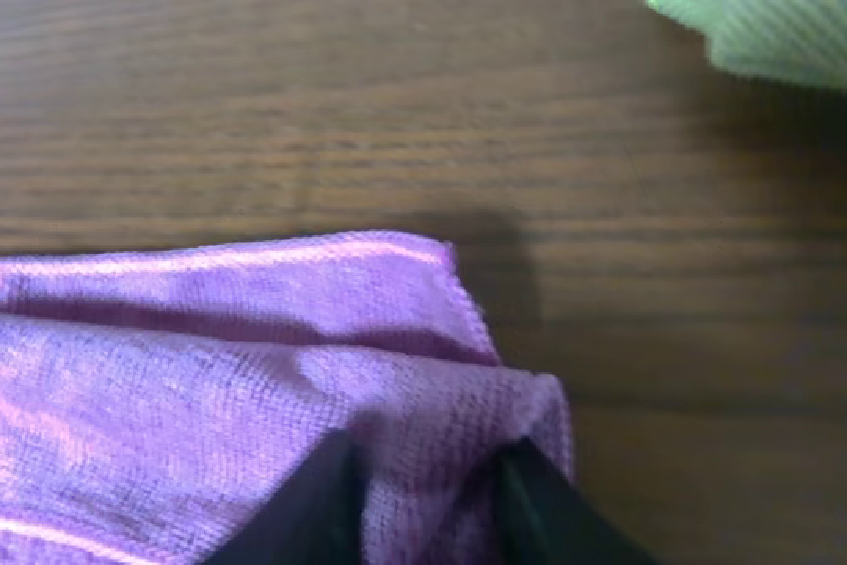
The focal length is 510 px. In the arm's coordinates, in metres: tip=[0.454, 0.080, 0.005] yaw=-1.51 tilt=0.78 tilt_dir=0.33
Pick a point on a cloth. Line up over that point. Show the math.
Cloth: at (140, 377)
Going straight down, the gripper lands at: (414, 467)
Error right in the image ≈ -0.065 m
Error up in the image ≈ 0.018 m
Image right, in the arm's axes = (cos(yaw), sin(yaw)) = (cos(-1.51), sin(-1.51)) = (0.061, -0.998)
Image up, in the arm's axes = (-sin(yaw), cos(yaw)) = (0.998, 0.061)
Move = error right · image right + error up · image up = -0.065 · (0.061, -0.998) + 0.018 · (0.998, 0.061) = (0.014, 0.066) m
New position = tip + move = (0.454, 0.080) + (0.014, 0.066) = (0.468, 0.146) m
Length of the move = √(0.014² + 0.066²) = 0.067 m
Lined up before moving (within 0.02 m)? 0.067 ≥ 0.02, so no
